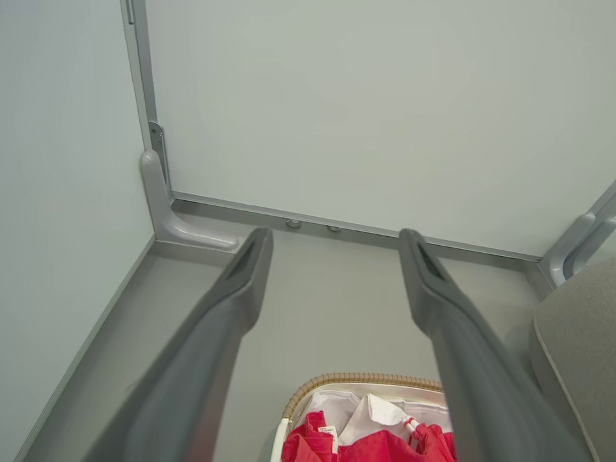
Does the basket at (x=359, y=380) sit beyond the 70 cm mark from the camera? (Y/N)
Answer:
N
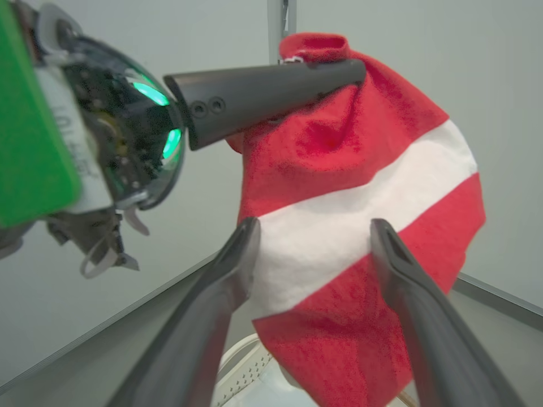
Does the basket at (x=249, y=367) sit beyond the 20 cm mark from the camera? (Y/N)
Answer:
Y
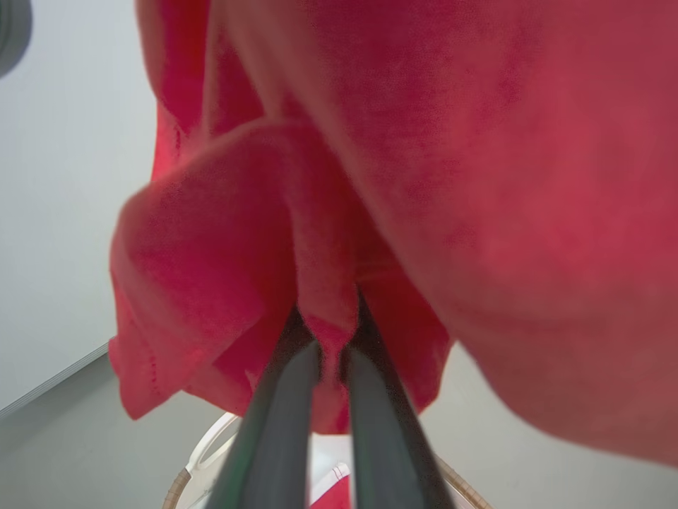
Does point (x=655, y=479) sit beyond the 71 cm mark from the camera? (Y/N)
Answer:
N
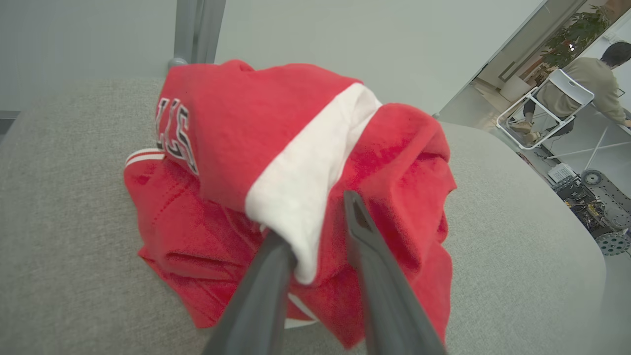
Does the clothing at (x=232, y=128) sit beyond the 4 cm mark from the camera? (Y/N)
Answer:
Y
